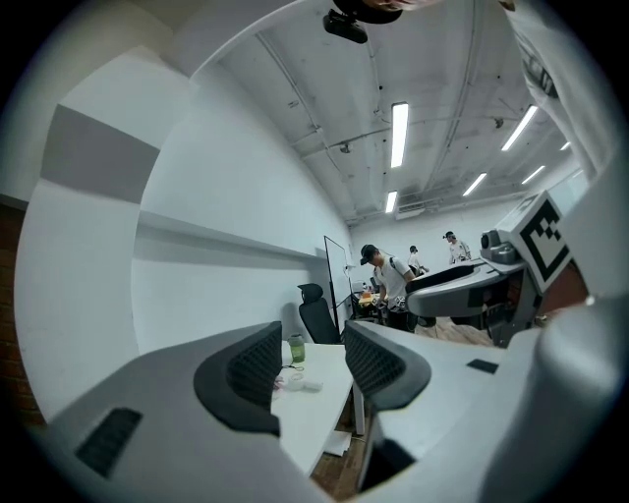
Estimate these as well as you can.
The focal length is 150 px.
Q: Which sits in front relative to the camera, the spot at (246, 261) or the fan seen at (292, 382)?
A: Pretty sure it's the fan seen at (292, 382).
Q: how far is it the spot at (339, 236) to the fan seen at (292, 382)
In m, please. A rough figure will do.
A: About 3.14 metres, straight-line.
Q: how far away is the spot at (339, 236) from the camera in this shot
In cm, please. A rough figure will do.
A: The depth is 343 centimetres.
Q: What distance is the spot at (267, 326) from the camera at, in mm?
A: 102 millimetres.
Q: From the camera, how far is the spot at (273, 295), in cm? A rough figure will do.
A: Maybe 117 centimetres.
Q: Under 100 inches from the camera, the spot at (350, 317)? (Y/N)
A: N.
